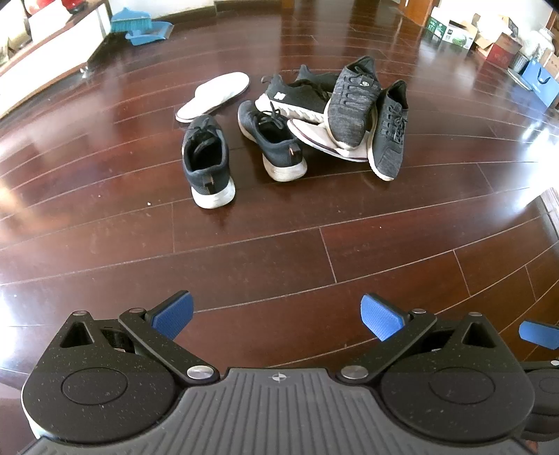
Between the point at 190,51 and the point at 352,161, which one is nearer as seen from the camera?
the point at 352,161

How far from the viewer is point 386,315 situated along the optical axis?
11.1 cm

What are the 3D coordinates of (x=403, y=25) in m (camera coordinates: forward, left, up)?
(1.232, -0.860, 1.460)

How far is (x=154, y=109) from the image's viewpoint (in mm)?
682

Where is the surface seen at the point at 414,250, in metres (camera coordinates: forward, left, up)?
(0.505, -0.285, -0.033)

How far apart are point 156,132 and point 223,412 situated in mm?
746

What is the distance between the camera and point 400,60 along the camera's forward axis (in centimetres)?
90.7

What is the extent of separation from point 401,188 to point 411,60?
2.822 feet

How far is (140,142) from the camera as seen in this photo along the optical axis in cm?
61.7

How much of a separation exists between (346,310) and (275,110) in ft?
1.411

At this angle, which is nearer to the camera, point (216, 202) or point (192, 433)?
point (192, 433)

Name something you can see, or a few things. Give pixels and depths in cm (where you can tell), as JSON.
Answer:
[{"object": "white sole", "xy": [300, 113], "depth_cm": 56.5}, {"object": "blue bag", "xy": [539, 83]}, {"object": "white upturned shoe", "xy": [325, 141], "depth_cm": 51.9}, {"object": "white low cabinet", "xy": [52, 59]}, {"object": "black sneaker", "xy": [206, 160], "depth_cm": 50.2}, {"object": "grey knit shoe", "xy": [350, 103], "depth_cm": 51.2}]

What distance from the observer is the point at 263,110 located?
55.2 centimetres

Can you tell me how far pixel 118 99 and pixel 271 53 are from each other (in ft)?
1.980

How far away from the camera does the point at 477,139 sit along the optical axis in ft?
2.316

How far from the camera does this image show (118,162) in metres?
0.586

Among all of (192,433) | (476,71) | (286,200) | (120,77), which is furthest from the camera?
(476,71)

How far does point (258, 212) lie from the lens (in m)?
0.527
